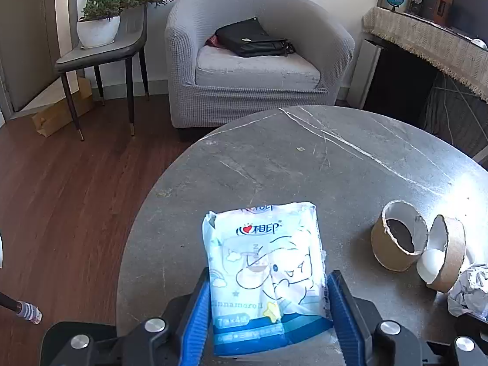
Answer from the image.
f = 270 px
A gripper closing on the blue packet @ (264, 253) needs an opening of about 1.9 in.
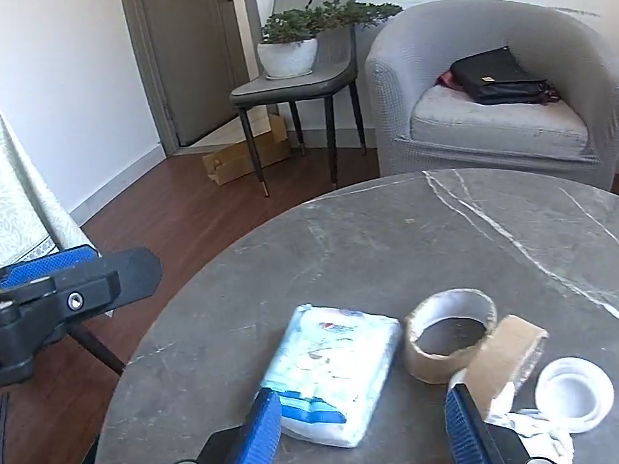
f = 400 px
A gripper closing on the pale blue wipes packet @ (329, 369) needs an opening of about 2.3 in.
